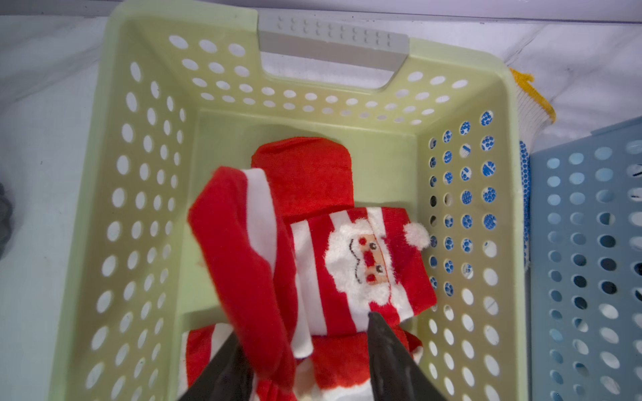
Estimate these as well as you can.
Centering the tool tip on the Santa sock located at (x=361, y=264) calls for a sideways translation of 31 millimeters to the right.
The approach depth from the fingertips to the Santa sock located at (x=361, y=264) is about 56 millimeters.
